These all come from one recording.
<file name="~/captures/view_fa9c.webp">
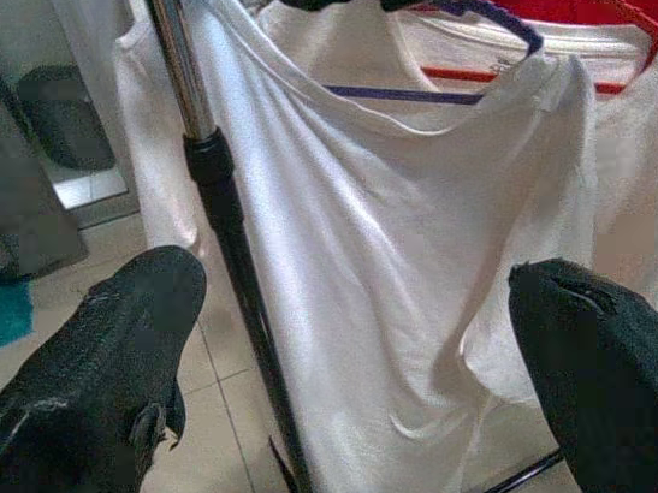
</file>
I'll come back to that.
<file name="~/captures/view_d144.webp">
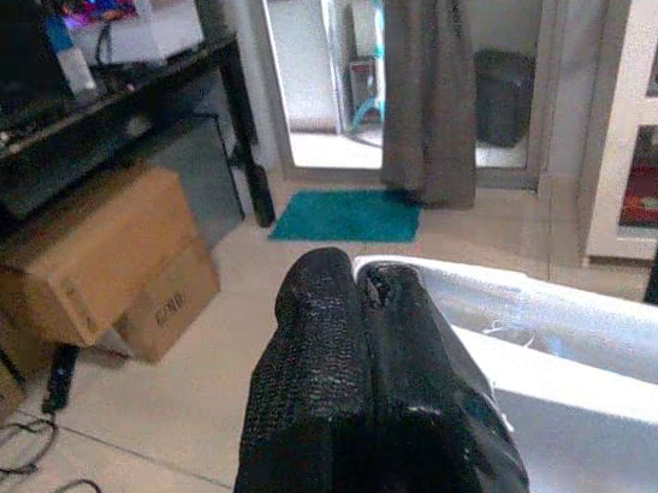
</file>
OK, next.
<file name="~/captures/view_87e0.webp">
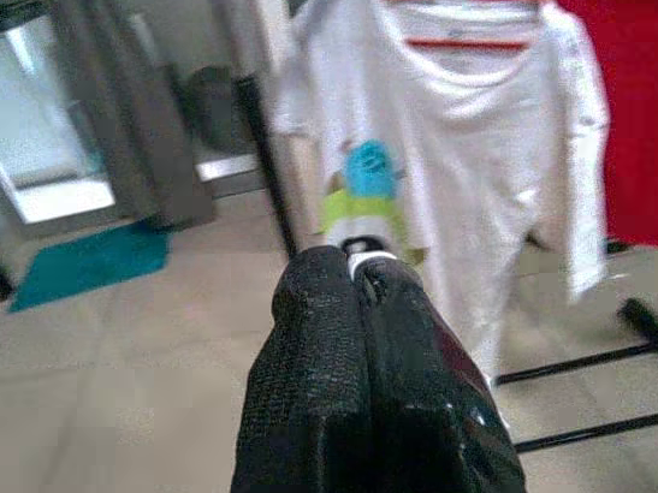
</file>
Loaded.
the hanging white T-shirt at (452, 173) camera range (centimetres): 56.2
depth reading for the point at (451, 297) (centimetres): 66.3
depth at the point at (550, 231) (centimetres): 50.8
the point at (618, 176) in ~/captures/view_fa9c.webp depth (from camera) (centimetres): 35.2
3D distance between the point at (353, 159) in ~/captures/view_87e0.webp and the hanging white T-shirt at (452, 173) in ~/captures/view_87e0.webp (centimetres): 14.0
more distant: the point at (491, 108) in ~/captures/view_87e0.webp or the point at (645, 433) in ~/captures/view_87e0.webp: point at (645, 433) in ~/captures/view_87e0.webp
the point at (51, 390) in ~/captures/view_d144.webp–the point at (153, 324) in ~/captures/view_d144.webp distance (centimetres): 28.8
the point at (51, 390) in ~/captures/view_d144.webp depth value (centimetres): 118.5
